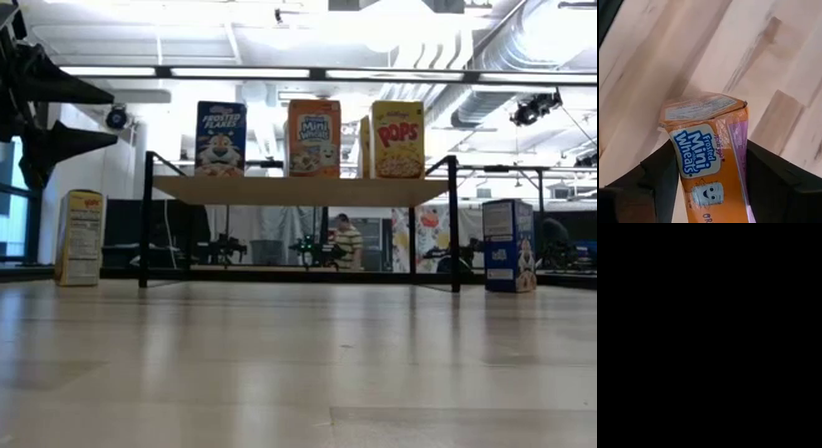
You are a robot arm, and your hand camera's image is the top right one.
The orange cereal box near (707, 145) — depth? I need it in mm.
87 mm
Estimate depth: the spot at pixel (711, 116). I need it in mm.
89 mm
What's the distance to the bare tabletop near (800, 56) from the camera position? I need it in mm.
227 mm
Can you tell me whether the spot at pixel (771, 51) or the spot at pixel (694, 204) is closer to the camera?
the spot at pixel (694, 204)
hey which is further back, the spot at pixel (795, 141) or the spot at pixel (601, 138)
the spot at pixel (795, 141)
